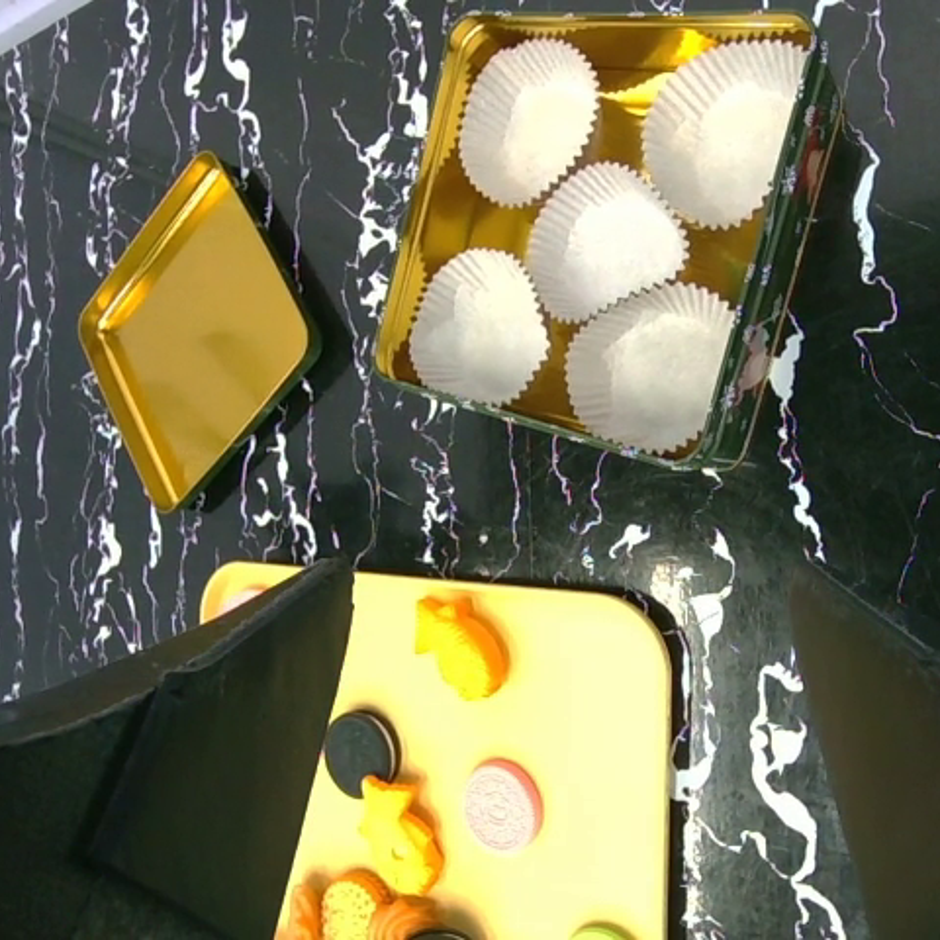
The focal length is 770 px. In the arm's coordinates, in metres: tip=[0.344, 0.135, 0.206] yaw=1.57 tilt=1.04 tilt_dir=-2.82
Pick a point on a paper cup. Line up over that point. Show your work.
Paper cup: at (717, 122)
Where the gripper would land: (797, 559)
Gap right in the image ≈ -0.018 m
Gap up in the image ≈ 0.180 m
Image right, in the arm's axes = (cos(yaw), sin(yaw)) = (cos(1.57), sin(1.57)) = (0.001, 1.000)
Image up, in the arm's axes = (-sin(yaw), cos(yaw)) = (-1.000, 0.001)
Move = gap right · image right + gap up · image up = -0.018 · (0.001, 1.000) + 0.180 · (-1.000, 0.001) = (-0.180, -0.018) m
Target = tip + move = (0.344, 0.135) + (-0.180, -0.018) = (0.164, 0.117) m
Distance to move = √((-0.180)² + (-0.018)²) = 0.181 m
Lined up to begin with (within 0.02 m)? 0.181 ≥ 0.02, so no
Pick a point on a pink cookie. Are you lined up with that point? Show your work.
Pink cookie: at (500, 794)
Where the gripper would land: (797, 559)
Gap right in the image ≈ -0.147 m
Gap up in the image ≈ -0.115 m
Image right, in the arm's axes = (cos(yaw), sin(yaw)) = (cos(1.57), sin(1.57)) = (0.001, 1.000)
Image up, in the arm's axes = (-sin(yaw), cos(yaw)) = (-1.000, 0.001)
Move = gap right · image right + gap up · image up = -0.147 · (0.001, 1.000) + (-0.115) · (-1.000, 0.001) = (0.115, -0.147) m
Target = tip + move = (0.344, 0.135) + (0.115, -0.147) = (0.459, -0.012) m
Distance to move = √(0.115² + (-0.147)²) = 0.187 m
Lined up (within 0.02 m)? 0.187 ≥ 0.02, so no
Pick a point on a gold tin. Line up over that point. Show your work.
Gold tin: at (660, 47)
Where the gripper would land: (797, 559)
Gap right in the image ≈ -0.042 m
Gap up in the image ≈ 0.221 m
Image right, in the arm's axes = (cos(yaw), sin(yaw)) = (cos(1.57), sin(1.57)) = (0.001, 1.000)
Image up, in the arm's axes = (-sin(yaw), cos(yaw)) = (-1.000, 0.001)
Move = gap right · image right + gap up · image up = -0.042 · (0.001, 1.000) + 0.221 · (-1.000, 0.001) = (-0.221, -0.042) m
Target = tip + move = (0.344, 0.135) + (-0.221, -0.042) = (0.123, 0.093) m
Distance to move = √((-0.221)² + (-0.042)²) = 0.225 m
Lined up to begin with (within 0.02 m)? 0.225 ≥ 0.02, so no
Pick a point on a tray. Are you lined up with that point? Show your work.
Tray: at (196, 331)
Where the gripper would land: (797, 559)
Gap right in the image ≈ -0.380 m
Gap up in the image ≈ 0.149 m
Image right, in the arm's axes = (cos(yaw), sin(yaw)) = (cos(1.57), sin(1.57)) = (0.001, 1.000)
Image up, in the arm's axes = (-sin(yaw), cos(yaw)) = (-1.000, 0.001)
Move = gap right · image right + gap up · image up = -0.380 · (0.001, 1.000) + 0.149 · (-1.000, 0.001) = (-0.149, -0.380) m
Target = tip + move = (0.344, 0.135) + (-0.149, -0.380) = (0.195, -0.245) m
Distance to move = √((-0.149)² + (-0.380)²) = 0.408 m
Lined up (within 0.02 m)? 0.408 ≥ 0.02, so no
